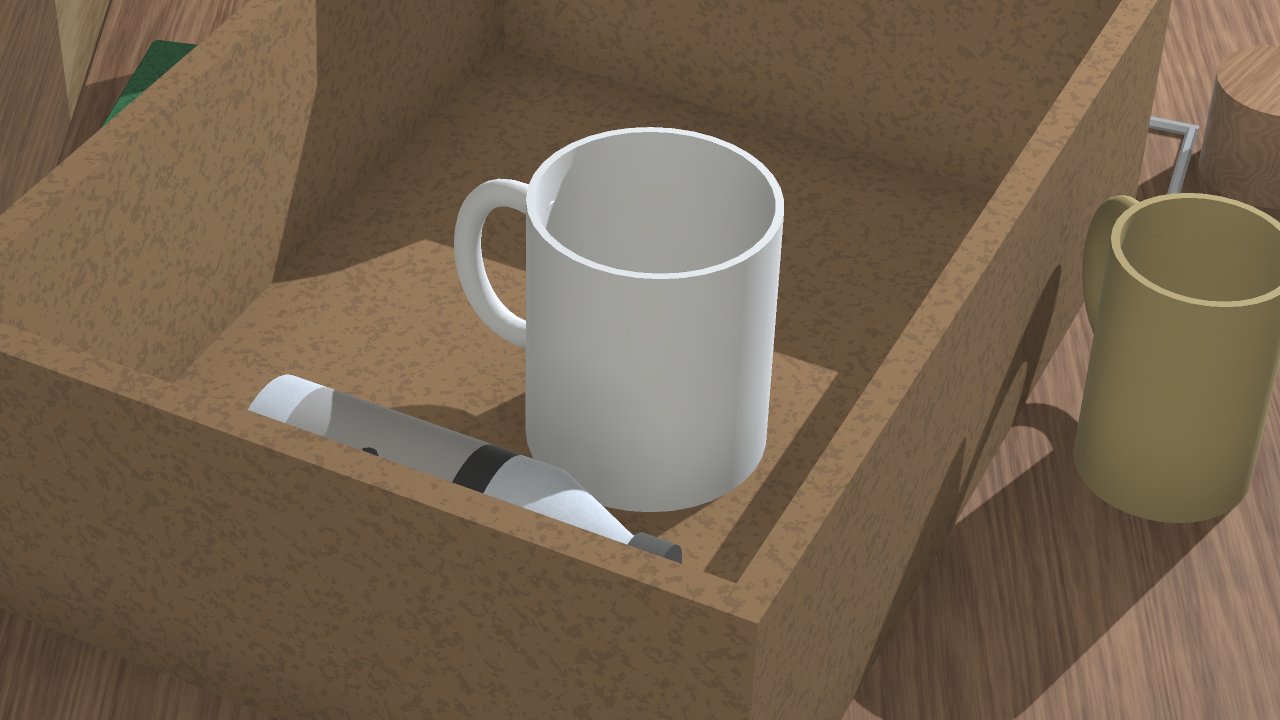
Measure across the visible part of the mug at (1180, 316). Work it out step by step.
True size ≈ 11.8 cm
Opposite edges: (1170, 522), (1186, 193)
Size in pixels = √((1186 - 1170)² + (522 - 193)²) = 329 px
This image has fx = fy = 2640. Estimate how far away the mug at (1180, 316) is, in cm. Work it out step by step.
Distance from the camera = focal length · true size / size in pixels = 2640 · 11.8 / 329 = 94.7 cm
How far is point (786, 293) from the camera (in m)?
1.04
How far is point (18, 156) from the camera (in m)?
2.03
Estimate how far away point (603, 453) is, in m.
0.93
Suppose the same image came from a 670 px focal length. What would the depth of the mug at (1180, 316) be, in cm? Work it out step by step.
Distance from the camera = focal length · true size / size in pixels = 670 · 11.8 / 329 = 24.0 cm
